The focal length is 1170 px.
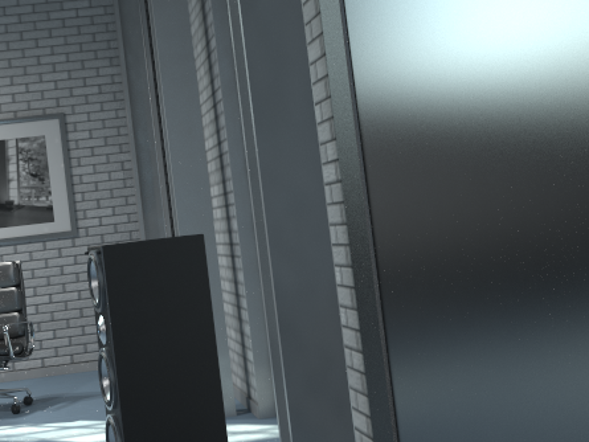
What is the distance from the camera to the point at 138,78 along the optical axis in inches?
368

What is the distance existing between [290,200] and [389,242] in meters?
2.72

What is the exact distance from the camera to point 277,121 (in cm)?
375

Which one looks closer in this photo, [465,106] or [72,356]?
[465,106]

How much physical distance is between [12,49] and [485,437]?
8.97 meters

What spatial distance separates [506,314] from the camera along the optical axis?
788 mm

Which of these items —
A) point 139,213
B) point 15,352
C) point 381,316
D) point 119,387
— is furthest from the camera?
point 139,213

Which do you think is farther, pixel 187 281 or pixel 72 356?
pixel 72 356

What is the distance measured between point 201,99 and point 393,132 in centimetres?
626

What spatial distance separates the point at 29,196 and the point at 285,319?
19.7 feet

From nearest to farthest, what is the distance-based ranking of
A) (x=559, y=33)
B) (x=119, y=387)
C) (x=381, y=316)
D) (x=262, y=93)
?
(x=559, y=33)
(x=381, y=316)
(x=119, y=387)
(x=262, y=93)

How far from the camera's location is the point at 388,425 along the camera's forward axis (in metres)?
1.10

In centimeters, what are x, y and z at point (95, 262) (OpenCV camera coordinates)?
(-45, 9, 262)

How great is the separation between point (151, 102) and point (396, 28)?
854 centimetres

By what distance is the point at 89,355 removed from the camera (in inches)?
371

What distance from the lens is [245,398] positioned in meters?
6.75

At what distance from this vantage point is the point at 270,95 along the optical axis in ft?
12.3

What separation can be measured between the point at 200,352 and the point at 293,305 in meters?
1.10

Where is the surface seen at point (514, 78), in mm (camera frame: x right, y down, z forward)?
(132, -86, 725)

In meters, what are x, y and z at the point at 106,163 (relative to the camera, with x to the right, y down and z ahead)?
(-1.53, -0.47, 9.49)

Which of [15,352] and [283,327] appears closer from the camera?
[283,327]

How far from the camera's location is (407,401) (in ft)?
3.43

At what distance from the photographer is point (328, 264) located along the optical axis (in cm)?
377
